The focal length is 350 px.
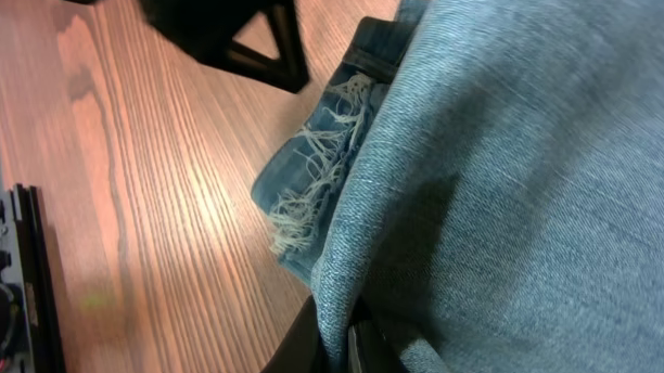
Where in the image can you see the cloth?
(510, 152)

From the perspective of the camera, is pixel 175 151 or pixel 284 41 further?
pixel 175 151

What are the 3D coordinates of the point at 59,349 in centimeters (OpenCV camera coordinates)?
(-26.5, 15.8, 34.0)

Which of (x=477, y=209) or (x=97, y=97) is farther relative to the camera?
(x=97, y=97)

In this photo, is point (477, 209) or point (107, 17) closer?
point (477, 209)

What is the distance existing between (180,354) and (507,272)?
0.264 meters

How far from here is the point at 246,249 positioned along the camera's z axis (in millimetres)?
281

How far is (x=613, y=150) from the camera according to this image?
0.479 feet

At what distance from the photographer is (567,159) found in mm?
144

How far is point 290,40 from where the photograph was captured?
0.203 meters

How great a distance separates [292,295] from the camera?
0.258 meters

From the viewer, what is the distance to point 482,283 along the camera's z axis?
5.49 inches

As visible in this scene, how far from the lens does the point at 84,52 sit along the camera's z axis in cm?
42.1

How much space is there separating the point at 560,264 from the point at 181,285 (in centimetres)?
27.5

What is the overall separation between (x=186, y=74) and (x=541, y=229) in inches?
13.10

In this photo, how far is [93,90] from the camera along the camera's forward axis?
0.399 m

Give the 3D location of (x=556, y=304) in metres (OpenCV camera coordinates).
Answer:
(0.090, 0.047, 0.140)

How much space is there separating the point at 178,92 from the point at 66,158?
168mm
